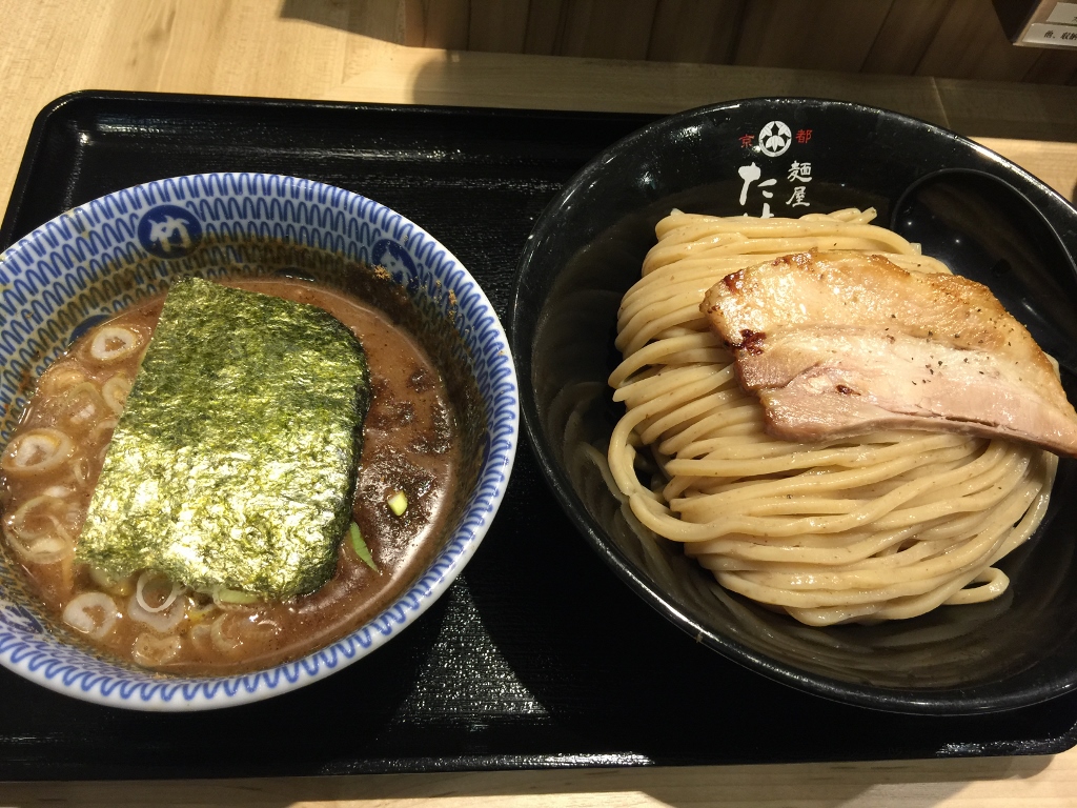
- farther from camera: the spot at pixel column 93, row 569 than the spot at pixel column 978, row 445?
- no
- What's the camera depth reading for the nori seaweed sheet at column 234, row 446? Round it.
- around 12 inches
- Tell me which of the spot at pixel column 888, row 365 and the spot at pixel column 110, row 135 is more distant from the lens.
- the spot at pixel column 110, row 135
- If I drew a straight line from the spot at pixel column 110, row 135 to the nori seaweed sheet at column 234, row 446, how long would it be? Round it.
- around 8 inches
